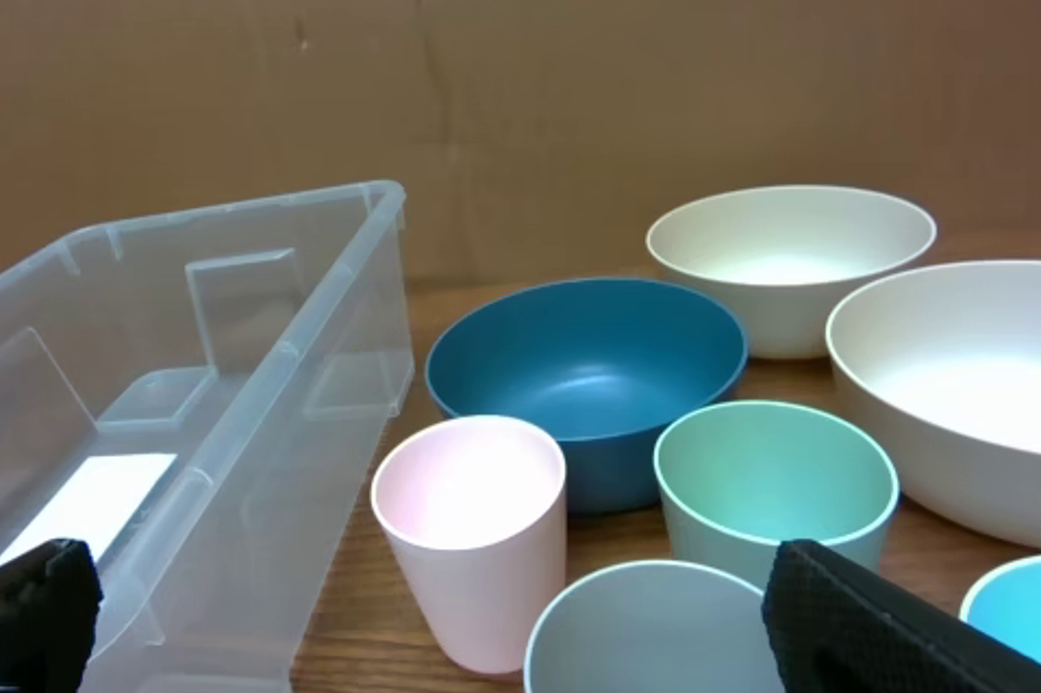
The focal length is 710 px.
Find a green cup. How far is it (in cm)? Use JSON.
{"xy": [772, 474], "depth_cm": 27.8}
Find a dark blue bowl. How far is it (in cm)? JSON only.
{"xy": [590, 357], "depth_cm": 45.5}
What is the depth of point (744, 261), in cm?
52.4
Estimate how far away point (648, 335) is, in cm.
43.4
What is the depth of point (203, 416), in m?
0.521
